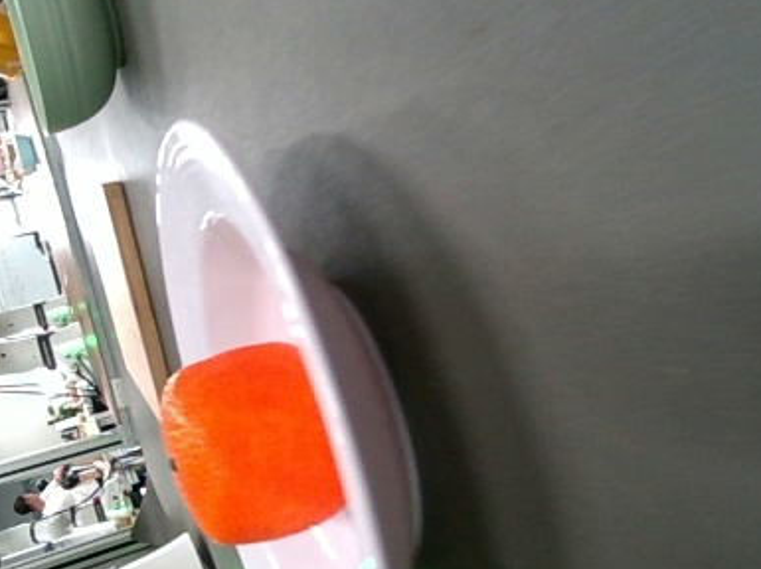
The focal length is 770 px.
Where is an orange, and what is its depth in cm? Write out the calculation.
Location: (244, 429)
Edge pixels: (219, 356), (276, 537)
Size in the image = √((276 - 219)² + (537 - 356)²) = 190 px
Actual size ≈ 6.1 cm
Distance = focal length · actual size / size in the image = 770 · 6.1 / 190 = 24.7 cm
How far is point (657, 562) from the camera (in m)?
0.14
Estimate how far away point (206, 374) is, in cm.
24.2
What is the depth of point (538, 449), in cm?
16.4
